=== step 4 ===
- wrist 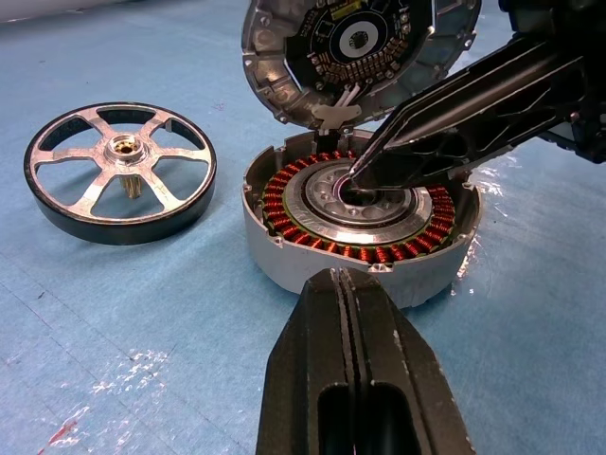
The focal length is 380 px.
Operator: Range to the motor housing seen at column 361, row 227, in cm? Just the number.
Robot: 13.9
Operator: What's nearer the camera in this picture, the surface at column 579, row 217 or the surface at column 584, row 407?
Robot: surface at column 584, row 407
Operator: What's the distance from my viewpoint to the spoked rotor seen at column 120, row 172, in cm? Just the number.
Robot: 17.0
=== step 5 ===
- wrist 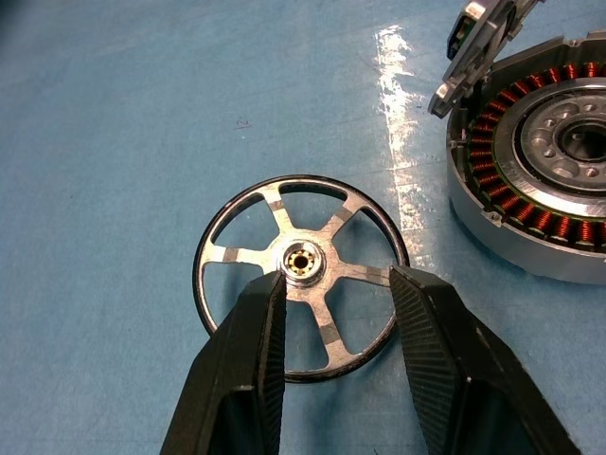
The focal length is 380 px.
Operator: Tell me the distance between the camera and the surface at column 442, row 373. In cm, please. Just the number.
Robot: 6.9
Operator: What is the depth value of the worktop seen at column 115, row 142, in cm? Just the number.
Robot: 25.8
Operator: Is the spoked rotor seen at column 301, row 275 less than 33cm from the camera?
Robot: yes
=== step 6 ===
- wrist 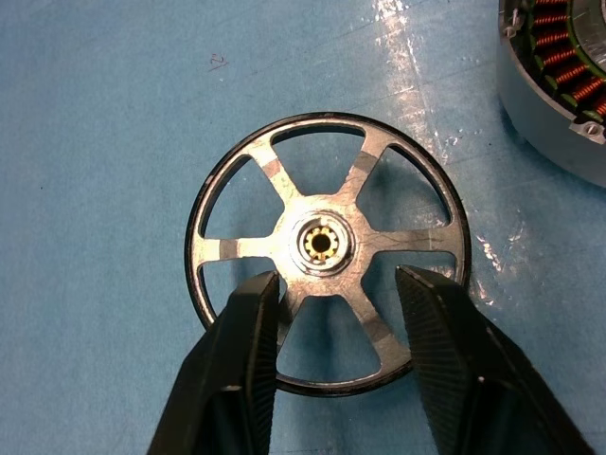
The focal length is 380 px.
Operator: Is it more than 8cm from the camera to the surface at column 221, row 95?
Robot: yes
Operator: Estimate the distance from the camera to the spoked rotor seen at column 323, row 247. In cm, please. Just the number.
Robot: 10.7
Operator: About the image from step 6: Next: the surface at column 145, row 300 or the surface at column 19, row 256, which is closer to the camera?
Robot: surface at column 145, row 300
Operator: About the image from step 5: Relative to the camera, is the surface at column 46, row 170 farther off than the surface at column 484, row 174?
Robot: yes
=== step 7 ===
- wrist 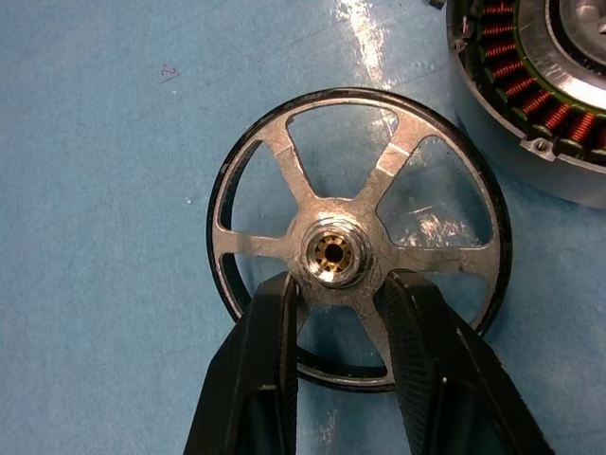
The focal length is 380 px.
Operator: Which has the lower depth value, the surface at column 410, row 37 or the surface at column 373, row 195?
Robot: surface at column 373, row 195
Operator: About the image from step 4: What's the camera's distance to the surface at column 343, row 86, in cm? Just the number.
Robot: 16.7
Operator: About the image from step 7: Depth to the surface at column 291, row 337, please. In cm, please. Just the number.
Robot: 7.7
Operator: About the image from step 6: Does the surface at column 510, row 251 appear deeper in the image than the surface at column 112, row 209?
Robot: no
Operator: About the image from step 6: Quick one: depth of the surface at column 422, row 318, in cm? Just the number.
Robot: 9.4
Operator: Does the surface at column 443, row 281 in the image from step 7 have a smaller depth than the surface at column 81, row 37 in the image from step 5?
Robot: yes
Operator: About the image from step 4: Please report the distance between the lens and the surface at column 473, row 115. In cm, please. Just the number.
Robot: 11.1
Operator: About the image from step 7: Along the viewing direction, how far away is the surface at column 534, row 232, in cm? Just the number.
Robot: 10.9
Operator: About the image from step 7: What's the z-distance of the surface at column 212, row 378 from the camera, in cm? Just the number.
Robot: 6.5
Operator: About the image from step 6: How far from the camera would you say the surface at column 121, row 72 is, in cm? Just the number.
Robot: 19.5
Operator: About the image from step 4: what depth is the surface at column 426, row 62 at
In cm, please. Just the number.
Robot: 15.9
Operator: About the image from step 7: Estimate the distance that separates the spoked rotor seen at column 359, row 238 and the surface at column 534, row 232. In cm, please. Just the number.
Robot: 5.5
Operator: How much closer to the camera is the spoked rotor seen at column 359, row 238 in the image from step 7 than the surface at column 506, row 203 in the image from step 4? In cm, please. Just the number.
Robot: 10.0
